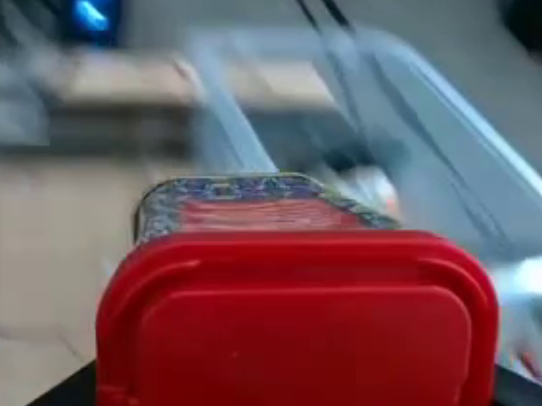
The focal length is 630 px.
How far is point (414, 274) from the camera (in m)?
0.072
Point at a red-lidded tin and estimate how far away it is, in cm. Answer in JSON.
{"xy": [299, 318], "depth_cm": 7.0}
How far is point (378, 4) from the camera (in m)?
3.199
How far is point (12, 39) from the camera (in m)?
0.490
